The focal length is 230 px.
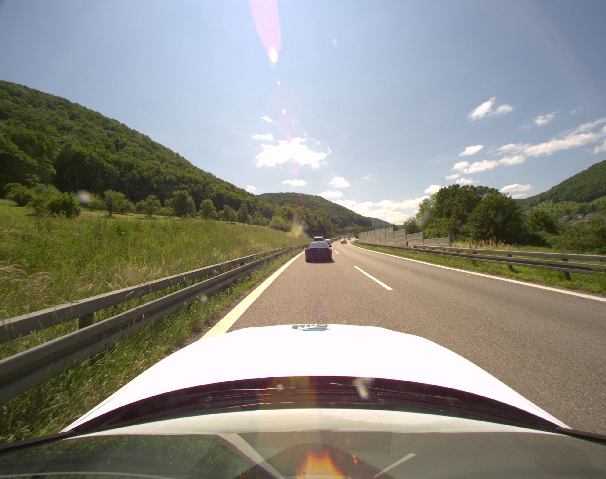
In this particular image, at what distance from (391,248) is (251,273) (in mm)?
18470

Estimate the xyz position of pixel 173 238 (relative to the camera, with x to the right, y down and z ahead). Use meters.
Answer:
(-7.54, 0.02, 12.81)

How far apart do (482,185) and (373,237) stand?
138 feet

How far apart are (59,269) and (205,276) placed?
15.5 feet

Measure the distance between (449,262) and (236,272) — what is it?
11.3m

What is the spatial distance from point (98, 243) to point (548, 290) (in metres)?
14.7

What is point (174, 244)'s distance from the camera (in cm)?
1111

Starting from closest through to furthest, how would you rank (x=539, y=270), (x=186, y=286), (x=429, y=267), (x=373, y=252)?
(x=186, y=286) → (x=539, y=270) → (x=429, y=267) → (x=373, y=252)

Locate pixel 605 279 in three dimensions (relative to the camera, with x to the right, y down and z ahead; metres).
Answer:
(8.13, 1.10, 6.18)

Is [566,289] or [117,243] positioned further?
[117,243]

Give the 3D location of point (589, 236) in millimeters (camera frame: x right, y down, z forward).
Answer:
(37556, -165, 30182)

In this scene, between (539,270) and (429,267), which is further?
(429,267)

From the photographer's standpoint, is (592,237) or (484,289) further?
(592,237)

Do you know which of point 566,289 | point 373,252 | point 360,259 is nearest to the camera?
point 566,289

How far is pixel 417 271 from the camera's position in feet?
33.7

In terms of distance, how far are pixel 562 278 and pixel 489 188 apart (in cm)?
6644

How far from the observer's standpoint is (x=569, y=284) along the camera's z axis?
258 inches

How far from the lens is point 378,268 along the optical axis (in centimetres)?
1173

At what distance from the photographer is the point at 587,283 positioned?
6304 millimetres

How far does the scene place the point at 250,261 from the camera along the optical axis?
9.17 meters

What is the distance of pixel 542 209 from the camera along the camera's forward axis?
5176 cm

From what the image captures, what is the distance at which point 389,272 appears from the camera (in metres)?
10.1

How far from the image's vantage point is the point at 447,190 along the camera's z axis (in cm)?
6442
